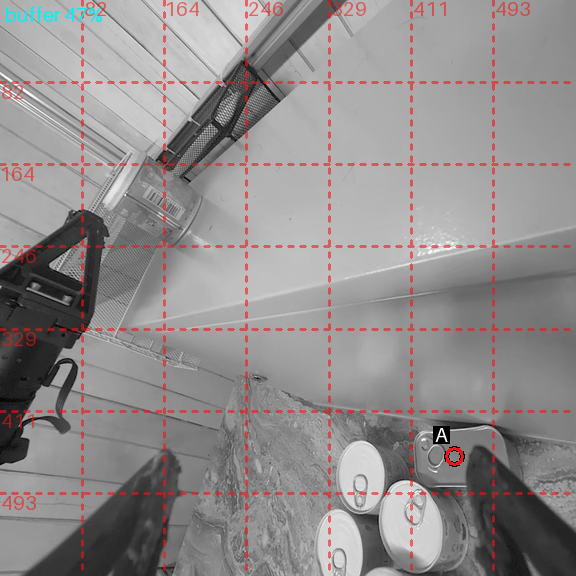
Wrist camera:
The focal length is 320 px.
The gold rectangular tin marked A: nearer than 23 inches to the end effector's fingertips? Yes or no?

yes

